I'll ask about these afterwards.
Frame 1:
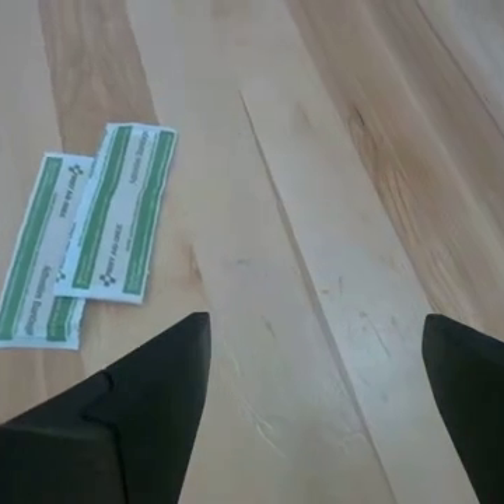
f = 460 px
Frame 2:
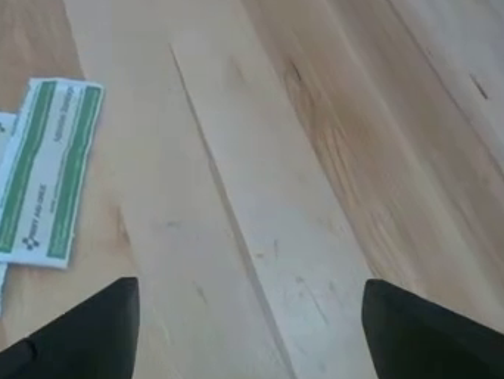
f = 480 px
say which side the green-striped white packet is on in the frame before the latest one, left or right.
Left
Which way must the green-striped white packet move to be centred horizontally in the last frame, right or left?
Right
